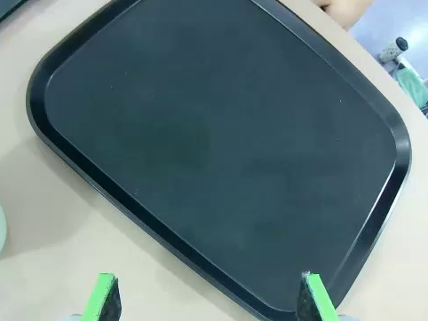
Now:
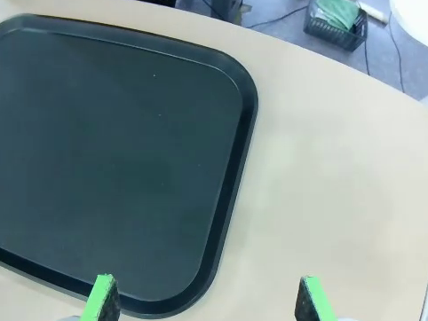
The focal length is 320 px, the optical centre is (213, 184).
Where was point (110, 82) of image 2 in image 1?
[302, 82]
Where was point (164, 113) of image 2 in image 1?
[341, 137]
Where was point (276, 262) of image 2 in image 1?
[376, 303]
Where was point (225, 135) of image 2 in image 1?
[379, 180]
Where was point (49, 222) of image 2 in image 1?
[204, 189]
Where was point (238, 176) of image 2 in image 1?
[382, 221]
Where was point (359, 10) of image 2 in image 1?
out of view
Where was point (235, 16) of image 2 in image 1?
hidden
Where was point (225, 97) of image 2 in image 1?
[386, 147]
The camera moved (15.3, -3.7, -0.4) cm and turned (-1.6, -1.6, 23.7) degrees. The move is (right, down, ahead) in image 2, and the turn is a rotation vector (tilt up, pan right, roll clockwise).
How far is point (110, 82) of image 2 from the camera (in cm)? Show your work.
Match in image 1: (302, 82)
Lens distortion: too large to triangulate
Estimated depth ≈ 30.5 cm
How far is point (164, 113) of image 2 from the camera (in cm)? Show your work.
Match in image 1: (341, 137)
Lens distortion: too large to triangulate
Estimated depth ≈ 30.3 cm
